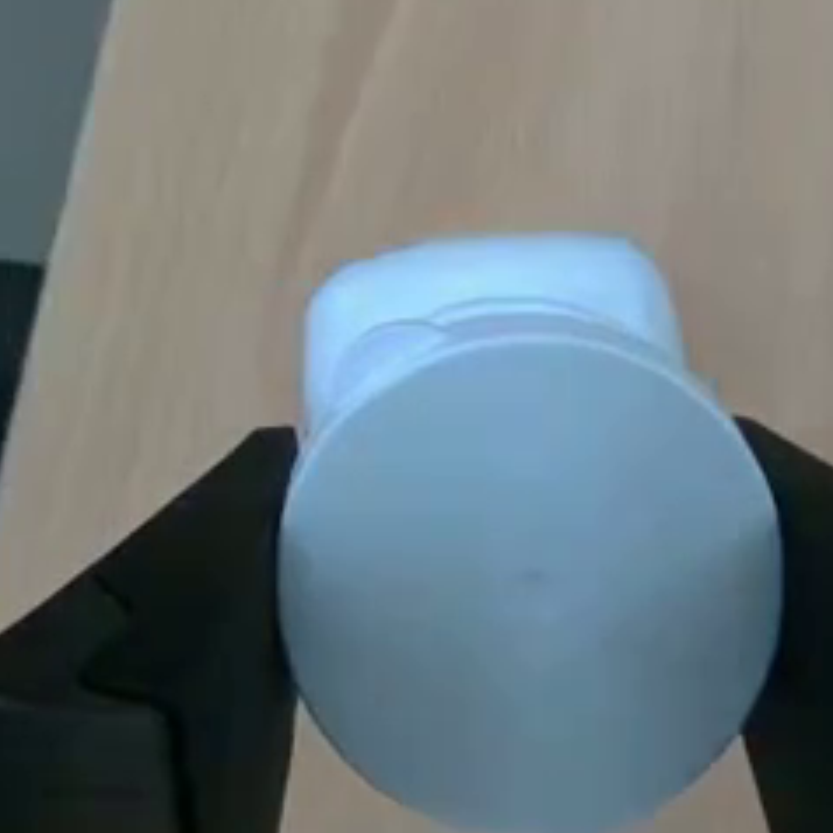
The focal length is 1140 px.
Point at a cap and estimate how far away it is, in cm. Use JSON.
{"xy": [306, 561], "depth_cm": 8.4}
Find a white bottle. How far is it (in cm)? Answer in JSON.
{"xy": [530, 561], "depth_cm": 8.3}
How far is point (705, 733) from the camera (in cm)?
8.5
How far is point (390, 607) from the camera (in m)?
0.08
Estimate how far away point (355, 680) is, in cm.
8.4
